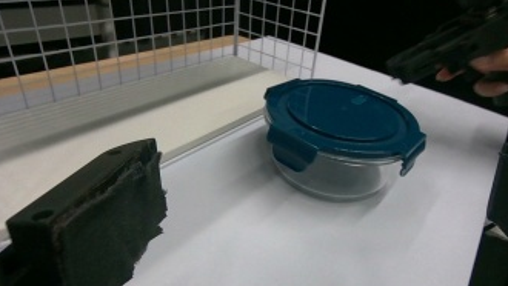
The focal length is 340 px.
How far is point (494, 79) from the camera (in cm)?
36.2
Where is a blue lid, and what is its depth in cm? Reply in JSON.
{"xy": [333, 117], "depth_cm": 30.3}
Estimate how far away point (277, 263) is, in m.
0.24
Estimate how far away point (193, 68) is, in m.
0.49
